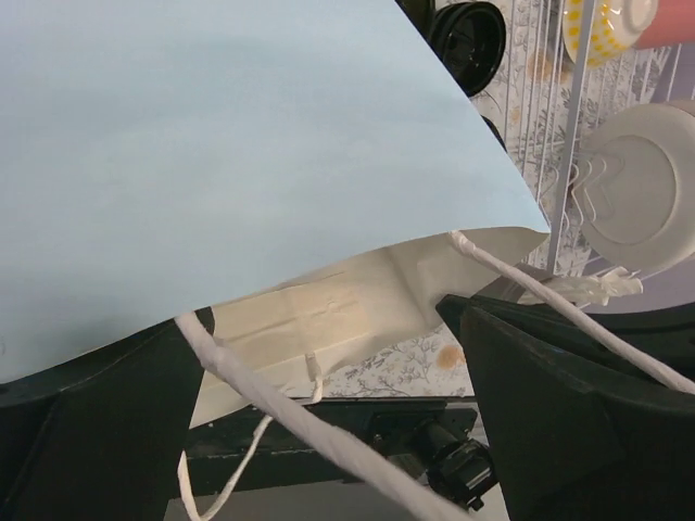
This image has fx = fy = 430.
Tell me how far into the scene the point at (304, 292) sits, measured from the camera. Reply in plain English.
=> Maybe 24.7 centimetres.
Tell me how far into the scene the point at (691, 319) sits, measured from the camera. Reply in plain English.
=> Maybe 18.2 centimetres.
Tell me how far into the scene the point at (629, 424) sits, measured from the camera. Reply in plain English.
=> Maybe 6.3 centimetres.
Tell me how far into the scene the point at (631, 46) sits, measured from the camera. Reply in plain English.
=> Maybe 50.9 centimetres.
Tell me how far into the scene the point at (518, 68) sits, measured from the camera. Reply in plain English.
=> Maybe 51.8 centimetres.
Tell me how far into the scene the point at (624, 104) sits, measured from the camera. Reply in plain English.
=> Maybe 61.8 centimetres.
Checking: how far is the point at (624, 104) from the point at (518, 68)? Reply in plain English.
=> That's roughly 22.3 centimetres.
